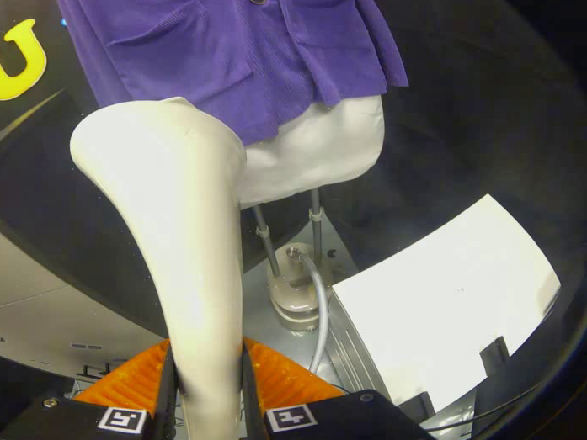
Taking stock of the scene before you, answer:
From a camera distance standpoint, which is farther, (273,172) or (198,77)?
(273,172)

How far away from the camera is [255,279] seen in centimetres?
115.4

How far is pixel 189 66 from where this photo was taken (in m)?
0.245

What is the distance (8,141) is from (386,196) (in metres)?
1.095

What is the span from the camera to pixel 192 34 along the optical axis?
0.720 feet

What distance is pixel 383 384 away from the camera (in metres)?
0.387

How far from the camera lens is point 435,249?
0.539 meters

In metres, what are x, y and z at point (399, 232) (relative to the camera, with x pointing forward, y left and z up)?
(1.062, -0.436, -0.054)

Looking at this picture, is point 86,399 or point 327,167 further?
point 327,167

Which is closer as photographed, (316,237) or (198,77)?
(198,77)

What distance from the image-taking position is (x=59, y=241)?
0.179 m

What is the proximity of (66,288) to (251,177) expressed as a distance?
25.8cm

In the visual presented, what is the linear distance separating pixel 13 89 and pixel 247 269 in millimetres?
1249

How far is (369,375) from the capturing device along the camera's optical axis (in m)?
0.451

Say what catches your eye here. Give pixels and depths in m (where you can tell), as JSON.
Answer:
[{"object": "grey hose", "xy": [322, 307]}, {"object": "grey cabinet", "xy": [12, 307]}, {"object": "white mannequin torso", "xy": [323, 145], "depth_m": 0.339}, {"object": "cream garment steamer", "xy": [181, 223], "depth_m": 0.109}, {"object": "purple corduroy jacket", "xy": [220, 13]}]

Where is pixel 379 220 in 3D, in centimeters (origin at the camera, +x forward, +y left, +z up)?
(112.3, -36.4, -0.3)

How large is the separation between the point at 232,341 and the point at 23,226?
0.614ft

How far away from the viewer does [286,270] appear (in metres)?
0.942
